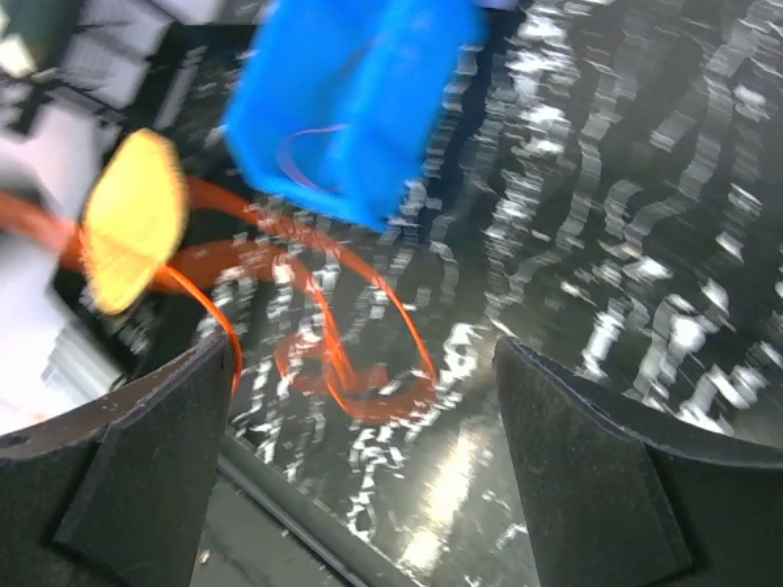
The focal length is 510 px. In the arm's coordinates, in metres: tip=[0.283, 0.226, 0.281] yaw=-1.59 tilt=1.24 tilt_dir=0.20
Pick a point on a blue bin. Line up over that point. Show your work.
Blue bin: at (330, 118)
Where the gripper would land: (573, 400)
Error right in the picture ~ -0.203 m
Error up in the picture ~ 0.299 m
Picture right, in the arm's axes = (cos(yaw), sin(yaw)) = (cos(-1.59), sin(-1.59)) = (-0.019, -1.000)
Picture up, in the arm's axes = (-sin(yaw), cos(yaw)) = (1.000, -0.019)
Move = error right * picture right + error up * picture up = -0.203 * (-0.019, -1.000) + 0.299 * (1.000, -0.019) = (0.303, 0.197) m
Target = tip + move = (0.283, 0.226) + (0.303, 0.197) = (0.586, 0.423) m
Length of the move = sqrt(0.303**2 + 0.197**2) = 0.361 m
Lined up before the move (within 0.02 m)? 0.361 >= 0.02, so no
